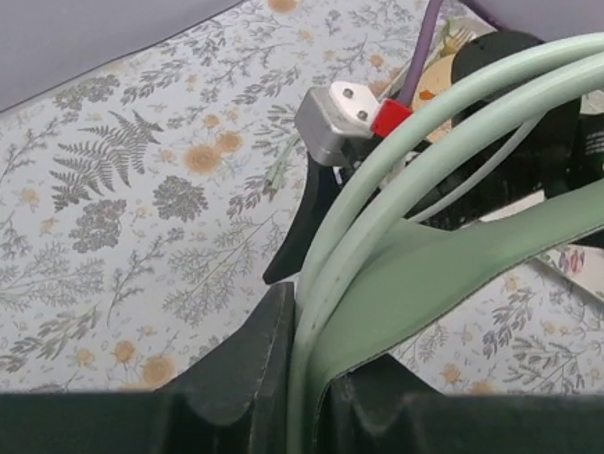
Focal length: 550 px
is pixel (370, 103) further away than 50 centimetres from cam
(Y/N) N
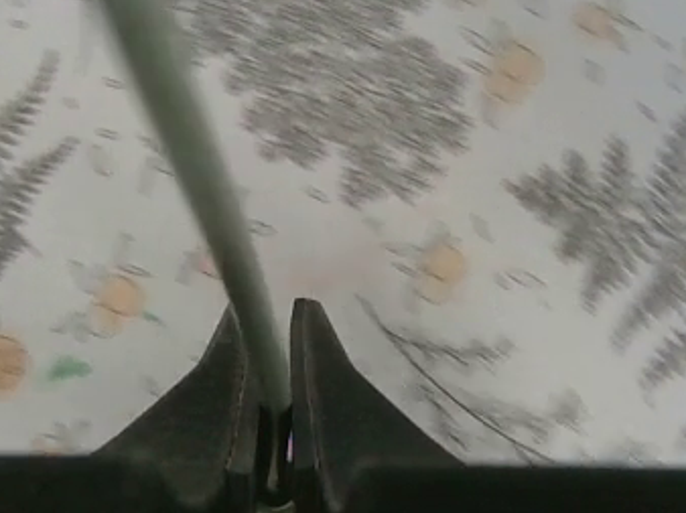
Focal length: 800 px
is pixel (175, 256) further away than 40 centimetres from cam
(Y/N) N
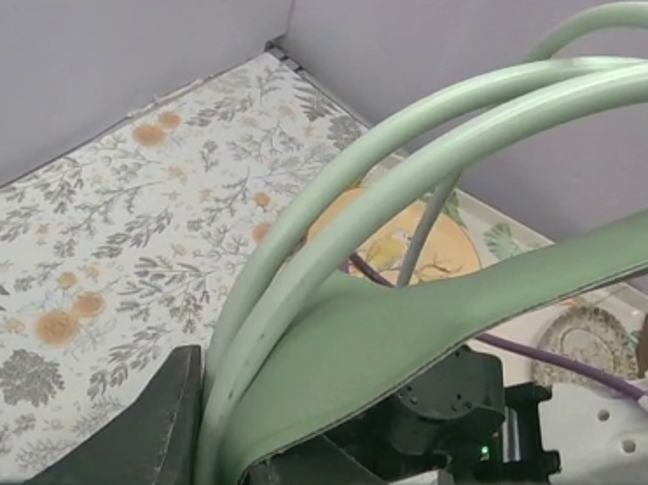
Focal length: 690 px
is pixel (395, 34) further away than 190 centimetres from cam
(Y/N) N
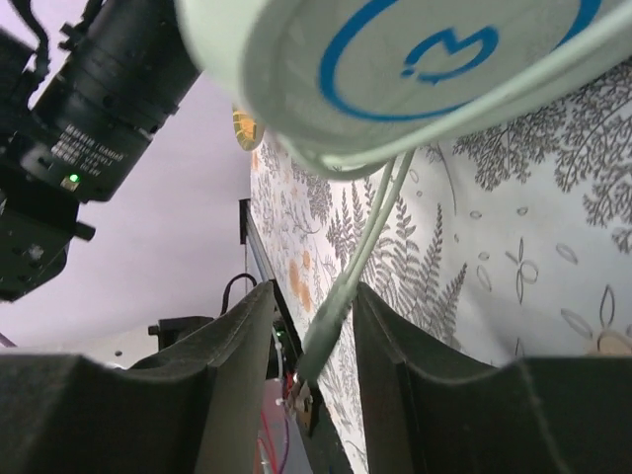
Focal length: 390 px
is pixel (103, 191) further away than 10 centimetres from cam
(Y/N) Y
